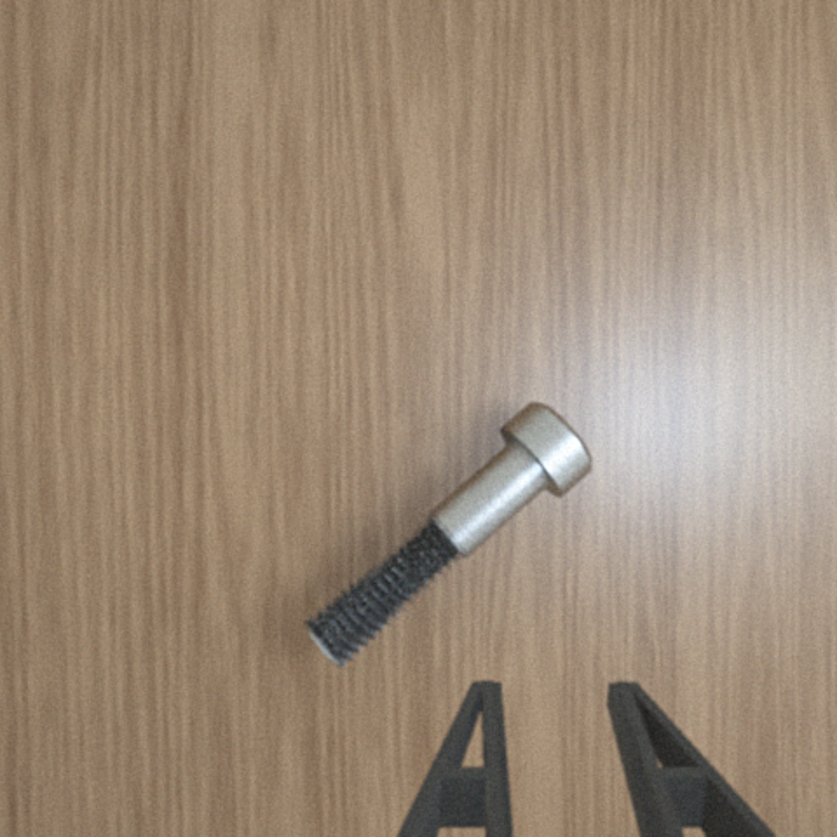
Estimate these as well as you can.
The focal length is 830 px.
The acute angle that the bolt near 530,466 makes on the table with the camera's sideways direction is 40 deg.
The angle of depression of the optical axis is 80 deg.
